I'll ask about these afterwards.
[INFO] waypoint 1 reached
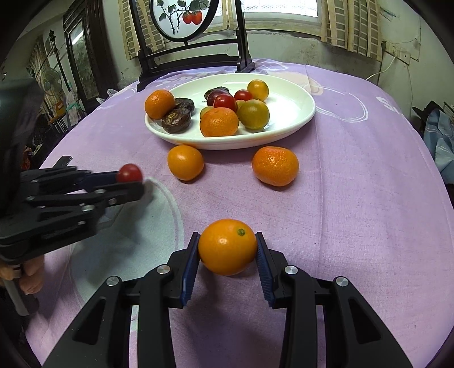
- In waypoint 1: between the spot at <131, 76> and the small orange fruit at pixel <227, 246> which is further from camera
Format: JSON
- {"result": "spot at <131, 76>"}
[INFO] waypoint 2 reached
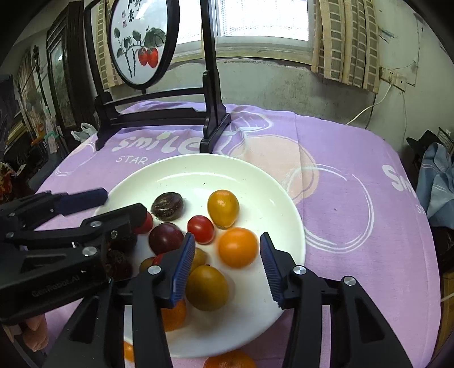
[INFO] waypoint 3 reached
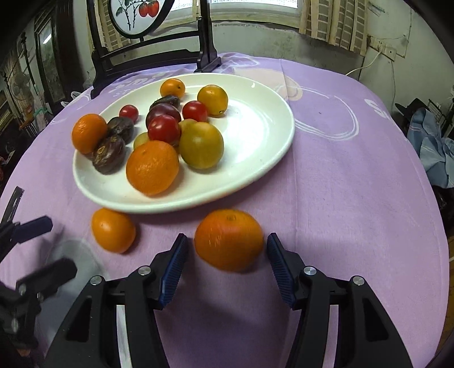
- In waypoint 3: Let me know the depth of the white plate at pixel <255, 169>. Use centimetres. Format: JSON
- {"result_cm": 11.5}
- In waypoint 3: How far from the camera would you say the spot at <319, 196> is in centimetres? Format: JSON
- {"result_cm": 13.6}
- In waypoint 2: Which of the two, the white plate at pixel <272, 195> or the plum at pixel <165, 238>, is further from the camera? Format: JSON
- {"result": "white plate"}
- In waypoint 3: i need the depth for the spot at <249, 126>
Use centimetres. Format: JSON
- {"result_cm": 18.6}
